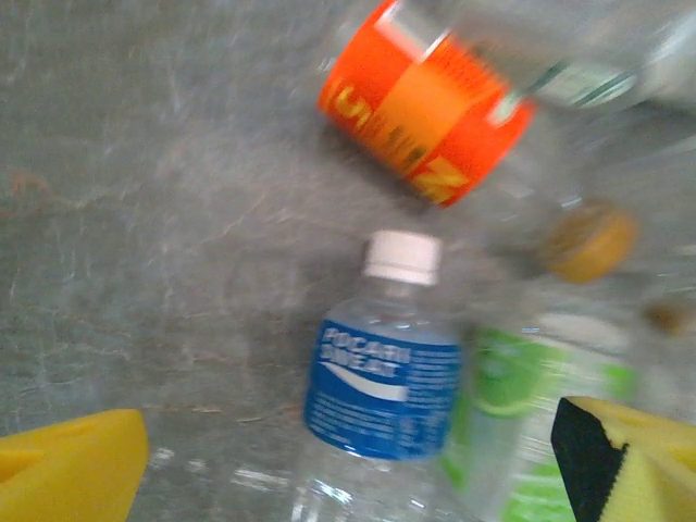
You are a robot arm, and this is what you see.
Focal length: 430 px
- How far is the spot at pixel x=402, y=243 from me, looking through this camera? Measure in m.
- I'd say 0.182 m.
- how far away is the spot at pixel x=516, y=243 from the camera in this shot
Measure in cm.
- Close to 22.7 cm.
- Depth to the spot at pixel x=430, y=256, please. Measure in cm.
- I'd estimate 18.4 cm.
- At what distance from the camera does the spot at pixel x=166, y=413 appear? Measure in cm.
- The camera is 21.8 cm from the spot at pixel x=166, y=413.
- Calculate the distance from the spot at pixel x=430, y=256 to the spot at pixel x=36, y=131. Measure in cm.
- Looks like 21.0 cm.
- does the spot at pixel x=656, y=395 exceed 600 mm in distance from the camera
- no
